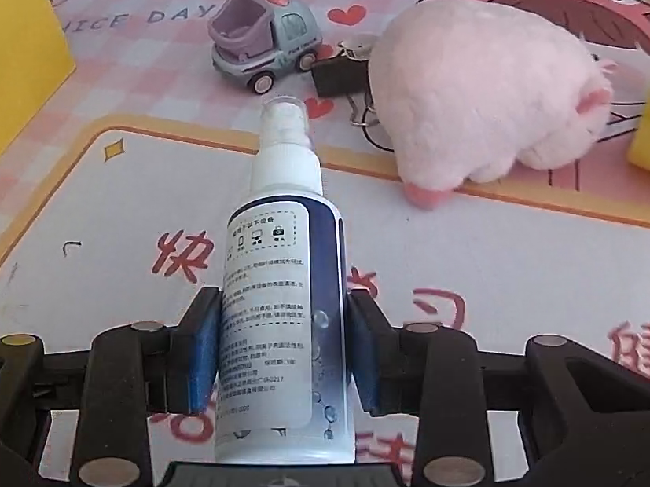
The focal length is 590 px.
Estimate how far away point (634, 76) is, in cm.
29.3
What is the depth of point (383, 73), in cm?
24.8
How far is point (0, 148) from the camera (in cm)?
32.9
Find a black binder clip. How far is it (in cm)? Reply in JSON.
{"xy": [339, 74], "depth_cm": 30.8}
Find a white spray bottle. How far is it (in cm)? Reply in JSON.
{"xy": [283, 269], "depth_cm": 13.0}
